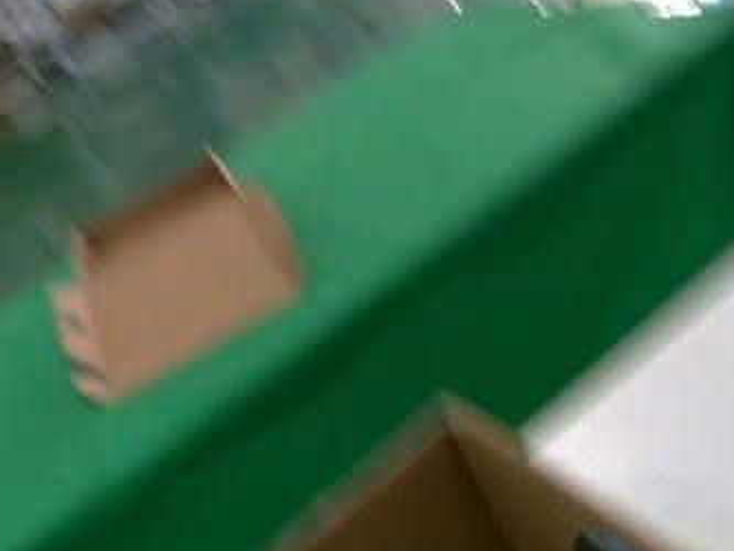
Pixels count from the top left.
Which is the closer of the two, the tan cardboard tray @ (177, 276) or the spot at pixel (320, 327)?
Between the tan cardboard tray @ (177, 276) and the spot at pixel (320, 327), the one more in the foreground is the spot at pixel (320, 327).
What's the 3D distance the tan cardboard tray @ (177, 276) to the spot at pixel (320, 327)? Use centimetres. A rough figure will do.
Straight-line distance, the tan cardboard tray @ (177, 276) to the spot at pixel (320, 327): 27 centimetres.
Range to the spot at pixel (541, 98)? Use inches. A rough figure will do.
The depth of the spot at pixel (541, 98) is 42 inches.
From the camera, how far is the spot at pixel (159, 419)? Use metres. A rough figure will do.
From the lens, the spot at pixel (159, 419) is about 0.86 metres away.
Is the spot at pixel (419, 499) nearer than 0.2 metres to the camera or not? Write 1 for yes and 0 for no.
0
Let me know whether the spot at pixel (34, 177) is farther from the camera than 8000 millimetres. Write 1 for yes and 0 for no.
0
